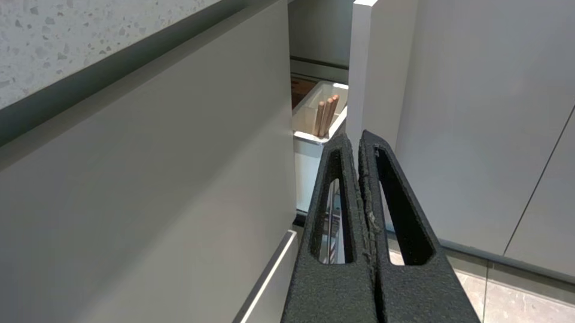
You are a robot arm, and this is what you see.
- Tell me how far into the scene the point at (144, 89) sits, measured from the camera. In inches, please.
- Around 10.0 in.
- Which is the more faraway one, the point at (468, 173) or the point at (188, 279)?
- The point at (468, 173).
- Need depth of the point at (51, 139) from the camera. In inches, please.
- Around 8.1 in.
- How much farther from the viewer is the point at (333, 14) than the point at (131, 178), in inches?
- Around 16.5 in.
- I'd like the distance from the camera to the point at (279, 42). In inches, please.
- Around 16.4 in.
